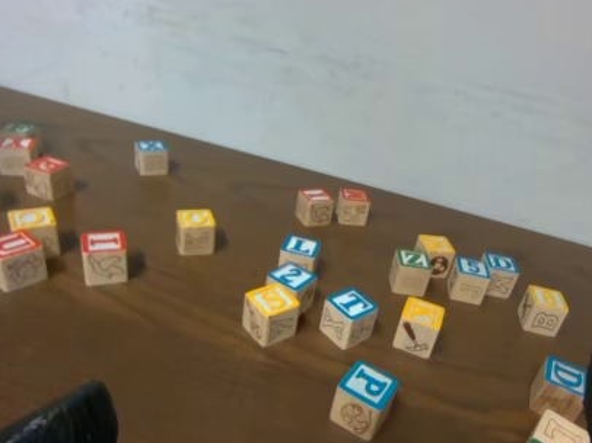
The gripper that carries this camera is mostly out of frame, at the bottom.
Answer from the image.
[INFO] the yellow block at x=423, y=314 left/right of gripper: right
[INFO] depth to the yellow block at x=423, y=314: 36.1 cm
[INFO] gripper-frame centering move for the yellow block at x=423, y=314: 5.8 cm right, then 12.4 cm down
